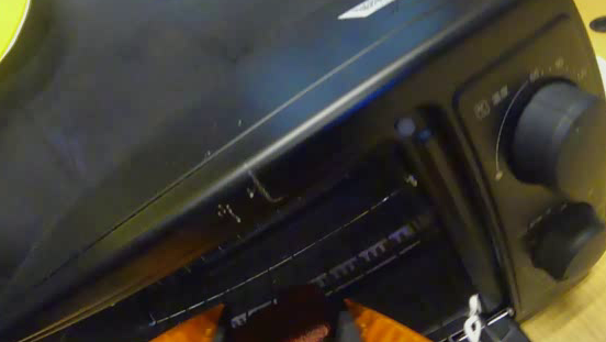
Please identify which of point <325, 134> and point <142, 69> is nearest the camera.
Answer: Point <325, 134>
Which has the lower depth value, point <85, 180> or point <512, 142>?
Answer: Point <512, 142>
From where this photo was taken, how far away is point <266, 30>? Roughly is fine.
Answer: 0.43m
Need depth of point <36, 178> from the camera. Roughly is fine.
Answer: 0.45m
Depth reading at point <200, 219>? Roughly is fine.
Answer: 0.09m
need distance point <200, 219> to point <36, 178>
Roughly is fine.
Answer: 0.54m
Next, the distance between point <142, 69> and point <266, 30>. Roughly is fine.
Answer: 0.18m
